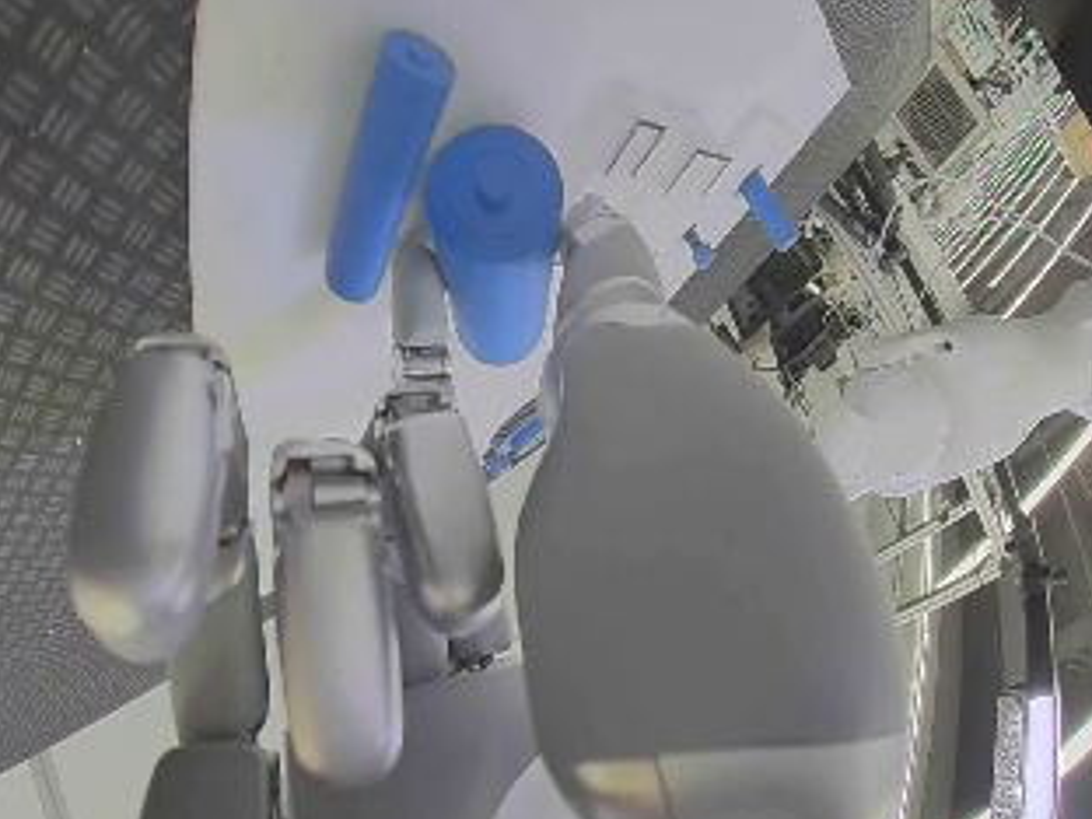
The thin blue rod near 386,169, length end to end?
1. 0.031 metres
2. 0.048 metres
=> 2.
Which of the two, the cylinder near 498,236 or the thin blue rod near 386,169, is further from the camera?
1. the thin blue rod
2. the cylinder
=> 2.
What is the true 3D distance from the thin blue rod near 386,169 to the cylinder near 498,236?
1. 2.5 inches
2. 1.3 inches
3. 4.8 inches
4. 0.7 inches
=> 2.
